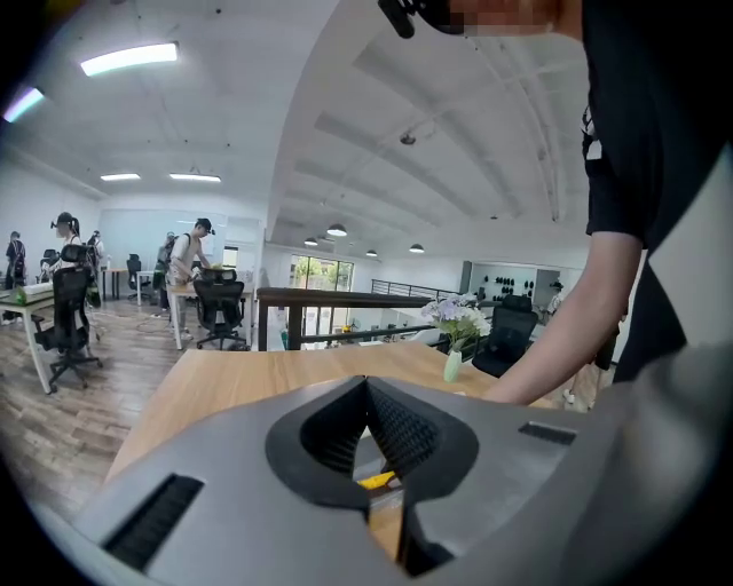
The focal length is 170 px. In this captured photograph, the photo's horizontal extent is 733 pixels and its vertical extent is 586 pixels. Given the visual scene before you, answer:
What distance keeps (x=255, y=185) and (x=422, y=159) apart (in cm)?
429.2

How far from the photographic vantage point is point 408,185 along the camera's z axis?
430.7 cm

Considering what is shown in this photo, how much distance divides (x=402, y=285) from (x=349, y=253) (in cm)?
266.6

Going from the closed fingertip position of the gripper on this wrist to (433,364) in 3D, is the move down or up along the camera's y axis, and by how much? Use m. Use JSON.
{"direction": "down", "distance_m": 0.284}

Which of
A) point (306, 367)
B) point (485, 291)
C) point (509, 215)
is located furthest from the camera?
point (485, 291)

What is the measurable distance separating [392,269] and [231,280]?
697.3cm

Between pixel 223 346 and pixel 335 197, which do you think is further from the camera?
pixel 335 197

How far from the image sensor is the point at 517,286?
5296mm

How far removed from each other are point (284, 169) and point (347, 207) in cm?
430.1

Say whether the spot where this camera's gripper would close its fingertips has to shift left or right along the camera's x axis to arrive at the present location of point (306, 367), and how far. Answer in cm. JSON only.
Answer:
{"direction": "left", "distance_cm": 23.4}

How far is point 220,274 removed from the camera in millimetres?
1439

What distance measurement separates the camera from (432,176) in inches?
147.07

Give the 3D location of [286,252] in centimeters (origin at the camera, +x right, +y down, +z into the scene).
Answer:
(-307.4, -161.6, 629.9)

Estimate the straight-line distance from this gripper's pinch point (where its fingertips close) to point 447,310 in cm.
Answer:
55.9

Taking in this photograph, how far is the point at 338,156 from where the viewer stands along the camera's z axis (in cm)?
327.2

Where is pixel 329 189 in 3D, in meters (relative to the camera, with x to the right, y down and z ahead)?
(-1.079, -3.071, 4.582)

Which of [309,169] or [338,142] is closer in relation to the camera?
[338,142]

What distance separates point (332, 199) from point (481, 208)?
486.1cm

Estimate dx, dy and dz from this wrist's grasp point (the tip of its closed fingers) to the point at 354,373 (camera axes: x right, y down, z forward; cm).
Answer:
(-5.2, 25.1, 51.4)

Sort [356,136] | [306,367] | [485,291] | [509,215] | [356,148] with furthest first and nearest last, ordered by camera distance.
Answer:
[485,291] > [509,215] > [356,148] > [356,136] > [306,367]

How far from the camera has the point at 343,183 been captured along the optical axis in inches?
168.14

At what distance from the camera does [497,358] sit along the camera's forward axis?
1691 mm

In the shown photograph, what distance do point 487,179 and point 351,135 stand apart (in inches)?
116.95

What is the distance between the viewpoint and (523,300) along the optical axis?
5.067ft

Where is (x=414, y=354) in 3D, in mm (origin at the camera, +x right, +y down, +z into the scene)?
(250, 317, 863)

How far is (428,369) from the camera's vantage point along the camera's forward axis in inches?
28.29
